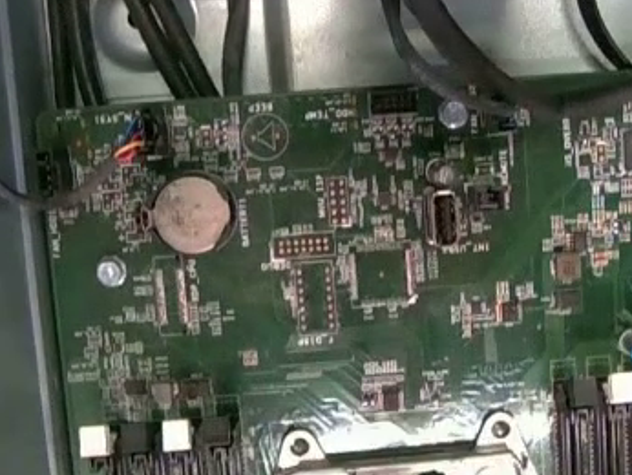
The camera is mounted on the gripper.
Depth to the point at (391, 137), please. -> 193 mm
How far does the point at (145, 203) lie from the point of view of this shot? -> 196 mm
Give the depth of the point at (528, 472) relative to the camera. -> 201 mm
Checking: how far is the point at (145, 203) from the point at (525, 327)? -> 108 mm
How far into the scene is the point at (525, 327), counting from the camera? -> 198 mm
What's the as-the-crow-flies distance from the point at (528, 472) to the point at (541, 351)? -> 34 mm
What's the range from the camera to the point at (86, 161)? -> 196 mm
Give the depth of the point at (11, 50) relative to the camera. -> 189 mm
